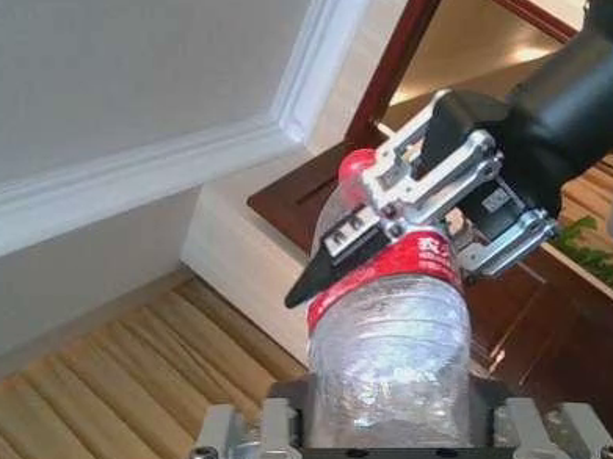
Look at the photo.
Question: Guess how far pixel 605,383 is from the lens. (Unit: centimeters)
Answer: approximately 198.4 cm

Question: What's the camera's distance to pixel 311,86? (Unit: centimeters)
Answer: approximately 259.4 cm

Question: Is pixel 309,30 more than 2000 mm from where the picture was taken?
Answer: yep

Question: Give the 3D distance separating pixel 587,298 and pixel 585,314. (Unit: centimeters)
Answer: approximately 5.4 cm

